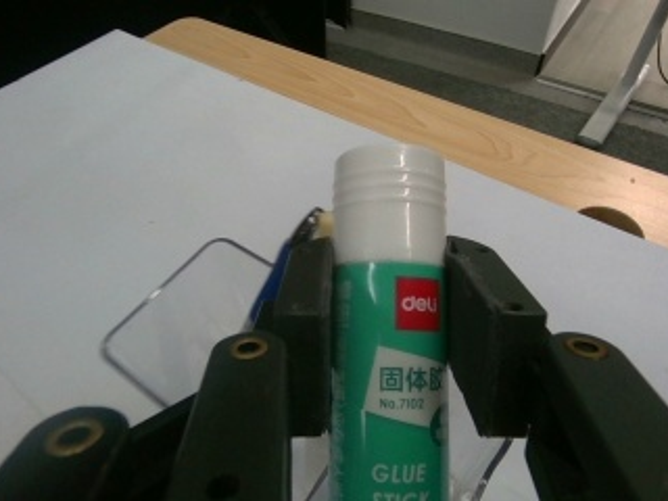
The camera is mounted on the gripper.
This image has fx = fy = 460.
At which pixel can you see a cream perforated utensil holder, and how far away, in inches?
not in view
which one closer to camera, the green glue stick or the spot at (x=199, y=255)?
the green glue stick
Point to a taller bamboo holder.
can't see any taller bamboo holder
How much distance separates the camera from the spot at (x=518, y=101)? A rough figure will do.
57 inches
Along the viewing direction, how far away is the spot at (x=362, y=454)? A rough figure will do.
3 inches
